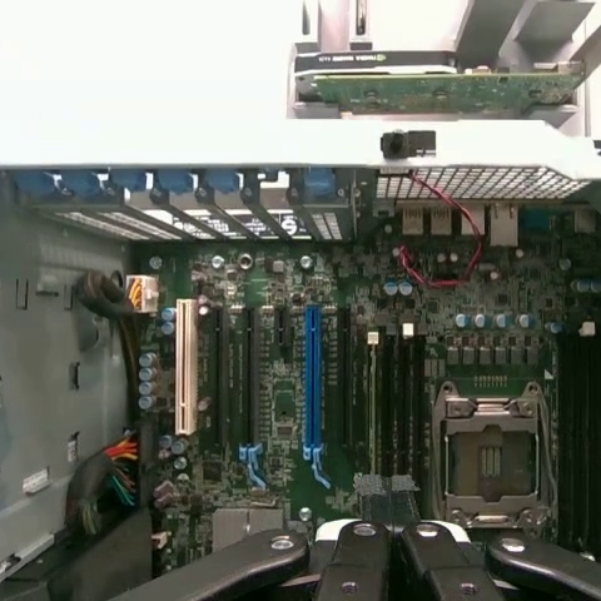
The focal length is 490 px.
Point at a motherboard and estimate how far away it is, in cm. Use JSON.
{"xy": [316, 381], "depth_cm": 31.7}
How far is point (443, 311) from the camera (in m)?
0.328
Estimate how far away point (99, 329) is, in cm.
28.4
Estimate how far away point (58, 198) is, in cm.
22.0
